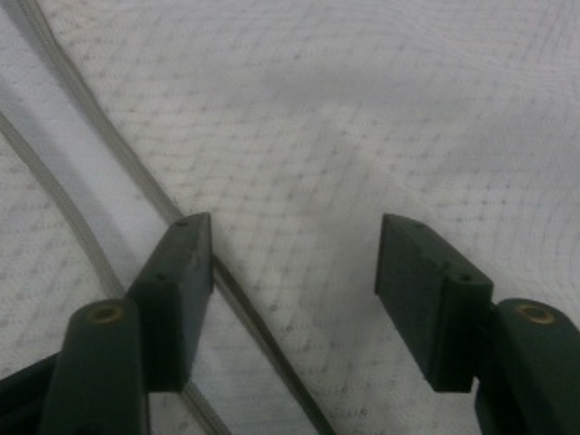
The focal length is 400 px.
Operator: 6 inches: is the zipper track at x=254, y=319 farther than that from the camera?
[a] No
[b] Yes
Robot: a
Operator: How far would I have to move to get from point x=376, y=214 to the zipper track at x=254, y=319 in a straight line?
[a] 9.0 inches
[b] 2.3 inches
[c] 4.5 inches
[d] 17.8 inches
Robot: b
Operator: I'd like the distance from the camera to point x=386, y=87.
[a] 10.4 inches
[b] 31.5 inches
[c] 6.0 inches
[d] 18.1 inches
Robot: c
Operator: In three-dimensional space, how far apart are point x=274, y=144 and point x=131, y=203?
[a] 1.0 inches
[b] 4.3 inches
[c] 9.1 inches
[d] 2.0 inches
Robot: d
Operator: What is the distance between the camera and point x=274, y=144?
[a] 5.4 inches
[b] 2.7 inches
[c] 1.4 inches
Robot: a
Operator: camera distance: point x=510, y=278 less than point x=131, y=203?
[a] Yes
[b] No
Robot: b
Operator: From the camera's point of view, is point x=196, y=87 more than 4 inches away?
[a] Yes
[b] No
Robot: a
